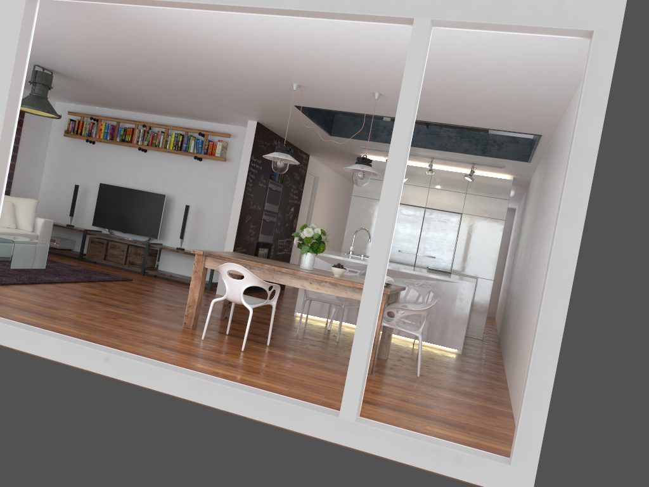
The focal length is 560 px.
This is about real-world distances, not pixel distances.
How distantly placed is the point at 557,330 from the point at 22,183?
9.00 m

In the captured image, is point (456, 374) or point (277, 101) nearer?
point (456, 374)

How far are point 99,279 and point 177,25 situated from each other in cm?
380

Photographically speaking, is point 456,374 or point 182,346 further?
point 456,374

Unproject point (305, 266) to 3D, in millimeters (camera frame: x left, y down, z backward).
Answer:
(185, 215, -5368)

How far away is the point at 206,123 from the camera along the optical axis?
28.7 feet

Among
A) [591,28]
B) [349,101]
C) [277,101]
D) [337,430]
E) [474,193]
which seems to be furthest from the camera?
[474,193]

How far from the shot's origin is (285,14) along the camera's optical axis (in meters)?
3.16

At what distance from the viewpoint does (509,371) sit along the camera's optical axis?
555cm

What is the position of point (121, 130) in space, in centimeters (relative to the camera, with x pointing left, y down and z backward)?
(324, -179, -897)

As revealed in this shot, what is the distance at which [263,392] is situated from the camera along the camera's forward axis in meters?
3.09

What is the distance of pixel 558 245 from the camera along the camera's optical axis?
2736mm

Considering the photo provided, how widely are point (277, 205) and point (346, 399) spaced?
21.5 ft

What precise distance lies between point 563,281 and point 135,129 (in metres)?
7.74

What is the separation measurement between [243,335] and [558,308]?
3.36 meters

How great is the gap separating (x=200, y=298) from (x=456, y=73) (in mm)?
3014

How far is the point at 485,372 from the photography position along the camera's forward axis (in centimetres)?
585

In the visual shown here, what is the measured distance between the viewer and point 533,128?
5.53 m

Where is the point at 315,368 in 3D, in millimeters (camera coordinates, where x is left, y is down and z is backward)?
(70, 1026, -4606)

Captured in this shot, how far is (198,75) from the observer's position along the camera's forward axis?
5.92 m

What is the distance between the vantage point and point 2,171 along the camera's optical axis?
3.64 metres

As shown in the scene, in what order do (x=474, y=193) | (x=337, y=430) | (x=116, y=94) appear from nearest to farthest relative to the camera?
(x=337, y=430) < (x=116, y=94) < (x=474, y=193)

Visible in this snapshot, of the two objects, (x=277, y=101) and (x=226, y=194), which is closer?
(x=277, y=101)
